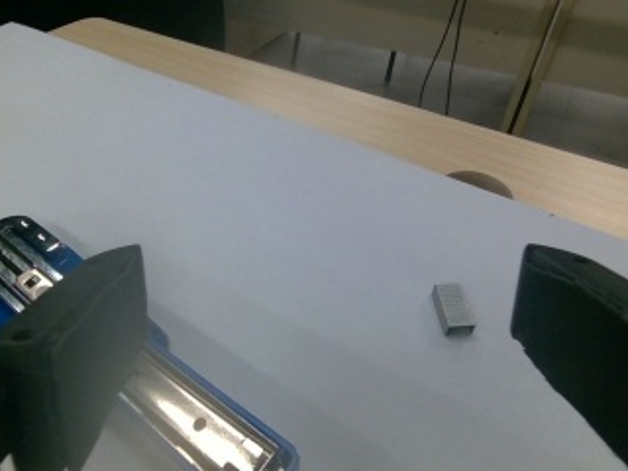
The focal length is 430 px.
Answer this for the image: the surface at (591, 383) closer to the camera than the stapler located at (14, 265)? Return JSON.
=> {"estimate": true}
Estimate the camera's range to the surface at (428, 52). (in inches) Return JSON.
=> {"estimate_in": 51.4}
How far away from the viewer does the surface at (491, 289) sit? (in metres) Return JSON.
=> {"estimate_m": 0.216}
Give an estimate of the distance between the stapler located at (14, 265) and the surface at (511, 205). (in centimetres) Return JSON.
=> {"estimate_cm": 26.6}
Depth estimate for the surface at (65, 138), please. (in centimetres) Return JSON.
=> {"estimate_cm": 31.2}
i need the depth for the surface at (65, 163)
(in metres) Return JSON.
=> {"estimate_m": 0.290}
